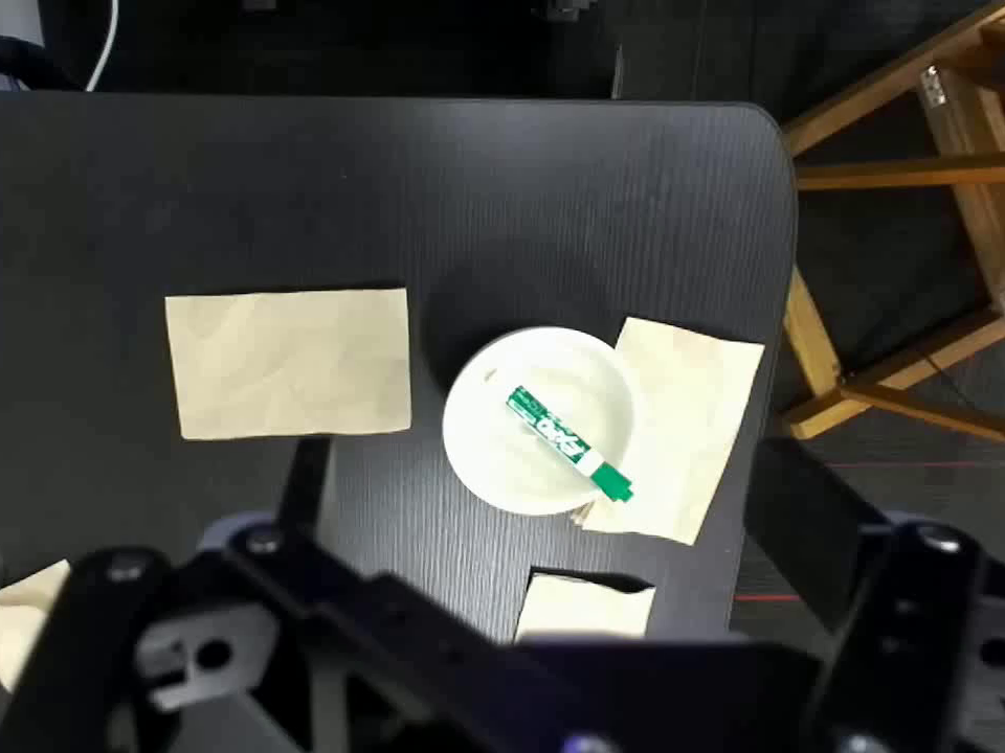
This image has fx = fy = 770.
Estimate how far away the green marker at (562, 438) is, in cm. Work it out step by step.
True span ≈ 10.5 cm
Endpoints: (511, 392), (628, 498)
Apparent span = √((628 - 511)² + (498 - 392)²) = 158 px
Depth = focal length · true span / apparent span = 770 · 10.5 / 158 = 51.2 cm
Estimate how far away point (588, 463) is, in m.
0.526
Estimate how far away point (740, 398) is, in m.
0.560
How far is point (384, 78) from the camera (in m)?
1.318
